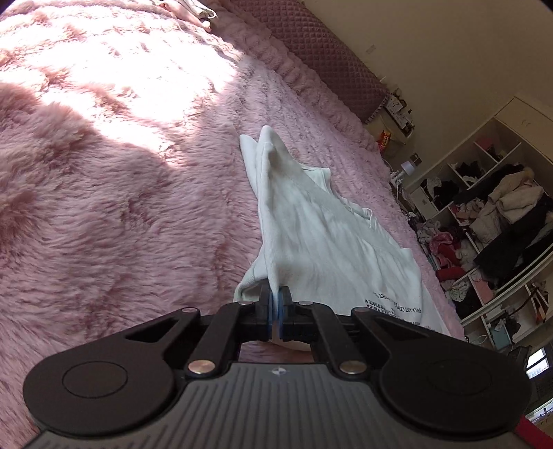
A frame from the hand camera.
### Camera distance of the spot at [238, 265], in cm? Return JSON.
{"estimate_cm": 19.7}

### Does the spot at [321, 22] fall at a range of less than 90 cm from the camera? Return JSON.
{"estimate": false}

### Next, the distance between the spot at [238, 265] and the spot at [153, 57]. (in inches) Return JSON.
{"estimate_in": 13.8}

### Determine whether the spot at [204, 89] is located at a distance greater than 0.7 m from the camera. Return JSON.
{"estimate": false}

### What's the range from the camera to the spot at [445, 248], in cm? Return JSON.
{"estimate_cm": 208.4}

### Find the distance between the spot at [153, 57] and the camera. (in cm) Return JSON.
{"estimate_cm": 29.9}

